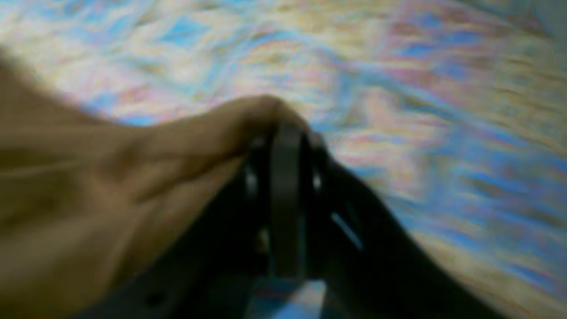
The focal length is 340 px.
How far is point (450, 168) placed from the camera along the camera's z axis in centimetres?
22.3

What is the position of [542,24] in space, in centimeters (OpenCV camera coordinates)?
(20.9, -10.8, 27.4)

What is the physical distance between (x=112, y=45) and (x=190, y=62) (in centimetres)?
5.8

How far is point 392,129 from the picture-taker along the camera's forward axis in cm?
23.4

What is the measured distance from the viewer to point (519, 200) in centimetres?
21.5

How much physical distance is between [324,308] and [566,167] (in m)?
0.189

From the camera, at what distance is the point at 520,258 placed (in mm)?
201

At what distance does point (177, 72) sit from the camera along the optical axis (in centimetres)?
25.0

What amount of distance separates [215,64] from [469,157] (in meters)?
0.188

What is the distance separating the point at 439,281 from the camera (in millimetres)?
60

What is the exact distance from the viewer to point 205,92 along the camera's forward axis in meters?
0.243

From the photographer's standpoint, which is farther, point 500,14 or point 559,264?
point 500,14

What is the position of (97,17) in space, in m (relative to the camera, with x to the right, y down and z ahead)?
(-0.140, -0.107, 0.268)

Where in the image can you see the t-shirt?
(19, 202)

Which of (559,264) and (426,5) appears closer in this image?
(559,264)

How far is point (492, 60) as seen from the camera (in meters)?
0.259

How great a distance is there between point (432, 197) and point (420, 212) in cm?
1.3
